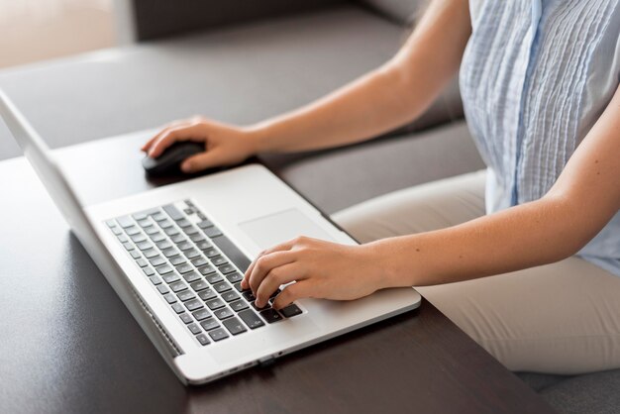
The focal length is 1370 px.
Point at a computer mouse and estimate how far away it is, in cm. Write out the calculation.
Location: (171, 158)
Endpoints: (145, 170), (203, 144)
Size in the image = sqrt((203 - 145)^2 + (170 - 144)^2) = 64 px
Physical size: about 8.7 cm
Depth = focal length * physical size / size in the image = 1370 * 8.7 / 64 = 186.2 cm
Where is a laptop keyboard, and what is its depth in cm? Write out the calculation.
Location: (195, 271)
Endpoints: (132, 214), (258, 327)
Size in the image = sqrt((258 - 132)^2 + (327 - 214)^2) = 169 px
Physical size: about 20.1 cm
Depth = focal length * physical size / size in the image = 1370 * 20.1 / 169 = 162.9 cm
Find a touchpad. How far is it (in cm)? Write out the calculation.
Location: (282, 228)
Endpoints: (242, 229), (324, 230)
Size in the image = sqrt((324 - 242)^2 + (230 - 229)^2) = 82 px
Physical size: about 10.3 cm
Depth = focal length * physical size / size in the image = 1370 * 10.3 / 82 = 172.1 cm
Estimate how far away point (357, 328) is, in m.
1.516
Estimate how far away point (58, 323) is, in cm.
153.8
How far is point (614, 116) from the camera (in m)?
1.653
